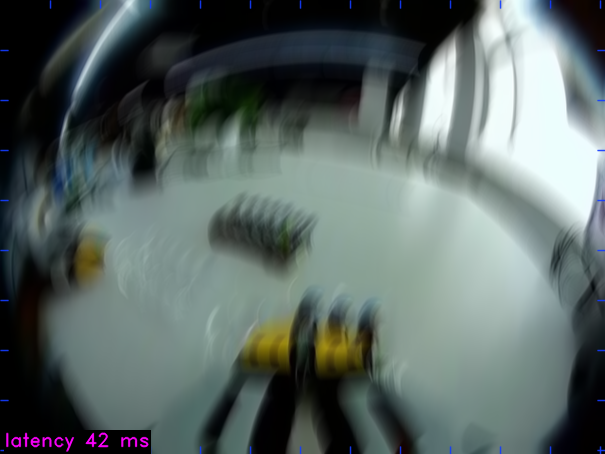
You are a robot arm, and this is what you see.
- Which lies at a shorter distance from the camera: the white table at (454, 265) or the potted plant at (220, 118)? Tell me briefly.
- Pretty sure it's the white table.
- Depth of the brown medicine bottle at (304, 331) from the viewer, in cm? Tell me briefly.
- It's 10.8 cm away.
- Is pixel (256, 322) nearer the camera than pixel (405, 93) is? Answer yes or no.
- yes
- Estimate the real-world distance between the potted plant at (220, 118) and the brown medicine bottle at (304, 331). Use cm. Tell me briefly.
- Just about 87.0 cm.
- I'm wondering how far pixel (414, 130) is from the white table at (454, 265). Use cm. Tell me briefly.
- Just about 503.3 cm.
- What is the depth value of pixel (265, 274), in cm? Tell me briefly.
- About 20.4 cm from the camera.
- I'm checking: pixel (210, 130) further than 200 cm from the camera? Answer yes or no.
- no
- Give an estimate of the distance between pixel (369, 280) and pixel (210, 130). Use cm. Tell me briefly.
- Around 92.0 cm.
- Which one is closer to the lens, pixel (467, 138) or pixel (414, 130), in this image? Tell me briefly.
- Pixel (467, 138) sits closer.
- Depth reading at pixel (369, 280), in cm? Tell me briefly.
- About 20.9 cm.
